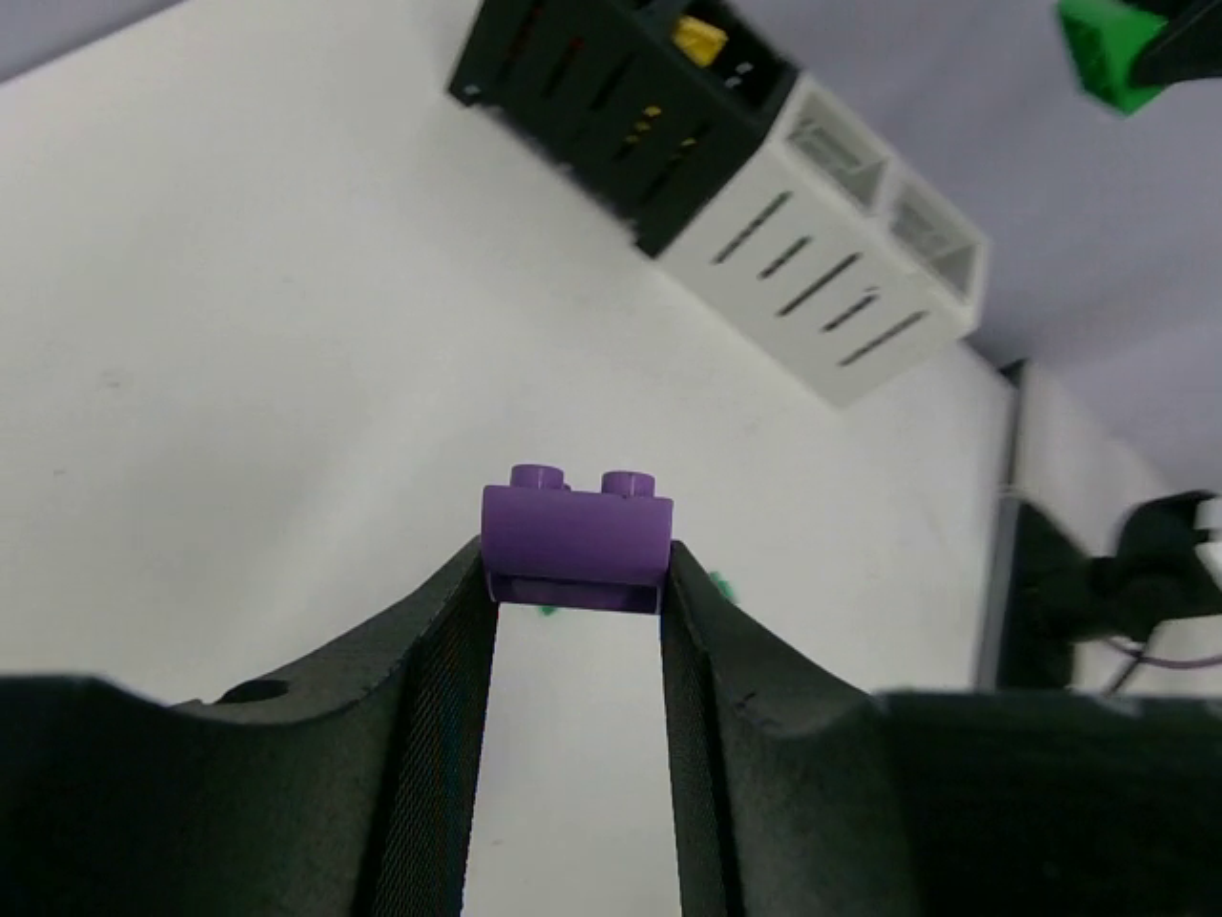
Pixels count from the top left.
### Find the depth of the yellow lego at pixel (699,35).
(a) 1.461 m
(b) 0.848 m
(c) 0.492 m
c

### Find the true width of the purple lego at pixel (575,526).
(a) 0.032 m
(b) 0.016 m
a

### So how far away from us is the purple lego at pixel (575,526) in this picture?
(a) 0.301 m
(b) 0.125 m
(c) 0.081 m
(d) 0.194 m
b

